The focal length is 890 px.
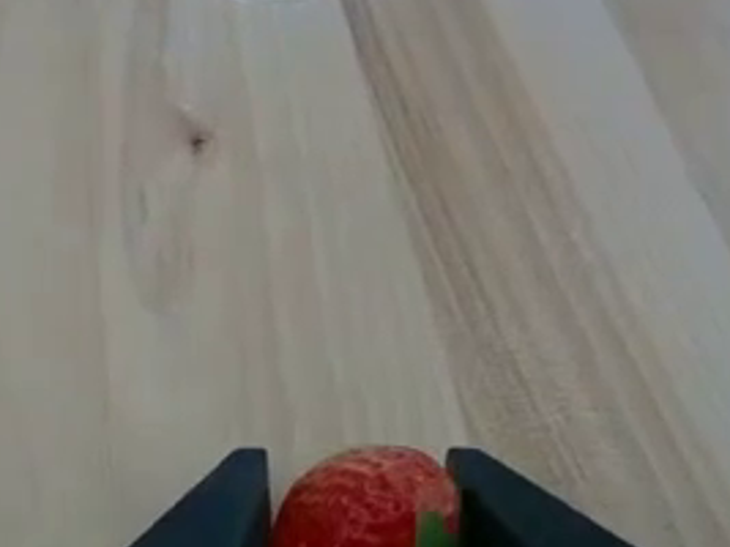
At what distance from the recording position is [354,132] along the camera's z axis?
14.8cm

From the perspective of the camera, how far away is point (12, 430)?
114mm

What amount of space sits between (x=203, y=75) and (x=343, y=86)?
0.079 feet

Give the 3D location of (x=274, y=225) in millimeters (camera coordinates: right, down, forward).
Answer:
(-14, -7, 136)

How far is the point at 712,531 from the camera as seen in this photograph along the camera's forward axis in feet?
0.376

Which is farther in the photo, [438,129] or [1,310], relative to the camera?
[438,129]

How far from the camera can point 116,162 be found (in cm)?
14.1

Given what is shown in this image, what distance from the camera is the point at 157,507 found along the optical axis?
11.0 centimetres

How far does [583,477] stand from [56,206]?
3.42 inches

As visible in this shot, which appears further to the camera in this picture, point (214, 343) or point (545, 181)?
point (545, 181)

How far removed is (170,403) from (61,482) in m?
0.018

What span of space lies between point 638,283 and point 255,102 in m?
0.067

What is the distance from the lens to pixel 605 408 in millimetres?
123

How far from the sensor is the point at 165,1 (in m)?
0.163

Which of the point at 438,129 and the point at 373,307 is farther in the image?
the point at 438,129

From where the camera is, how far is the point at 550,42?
163 millimetres

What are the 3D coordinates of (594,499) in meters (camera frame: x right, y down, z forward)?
(0.029, 0.029, 0.116)

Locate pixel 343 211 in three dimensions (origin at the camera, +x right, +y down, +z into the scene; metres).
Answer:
(-0.004, -0.009, 0.138)

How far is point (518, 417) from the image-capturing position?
0.398 ft

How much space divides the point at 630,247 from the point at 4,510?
3.83 inches

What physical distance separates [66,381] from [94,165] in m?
0.039
